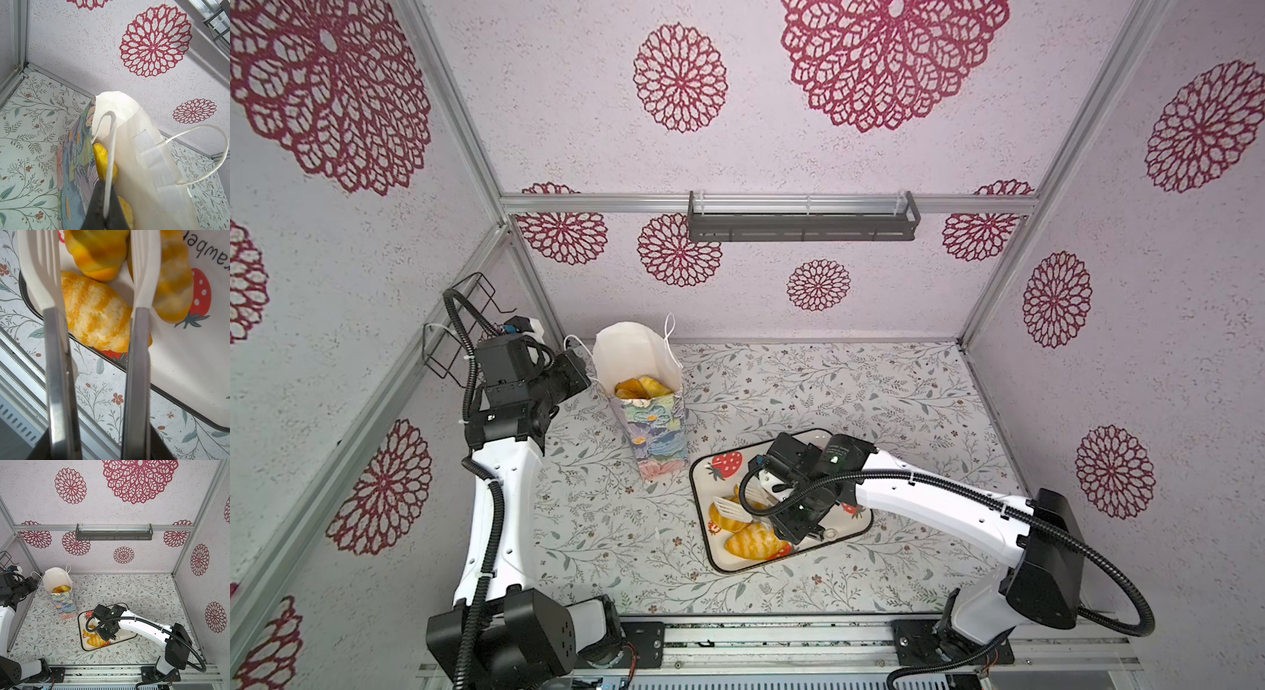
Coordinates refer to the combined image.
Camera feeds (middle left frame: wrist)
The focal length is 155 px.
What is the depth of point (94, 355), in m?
0.223
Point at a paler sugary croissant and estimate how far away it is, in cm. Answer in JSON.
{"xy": [94, 314], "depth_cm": 15.2}
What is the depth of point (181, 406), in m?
0.205
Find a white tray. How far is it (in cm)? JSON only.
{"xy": [228, 330], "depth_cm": 18.6}
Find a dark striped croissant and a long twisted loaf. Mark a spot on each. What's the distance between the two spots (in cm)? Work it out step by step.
Dark striped croissant: pixel (94, 239), depth ≈ 14.0 cm
Long twisted loaf: pixel (173, 275), depth ≈ 14.8 cm
Difference in the image plane ≈ 8.1 cm
Depth difference = 14.8 - 14.0 = 0.8 cm
Distance = sqrt(difference in the image plane^2 + depth difference^2) = sqrt(8.1^2 + 0.8^2) = 8.1 cm
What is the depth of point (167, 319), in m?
0.169
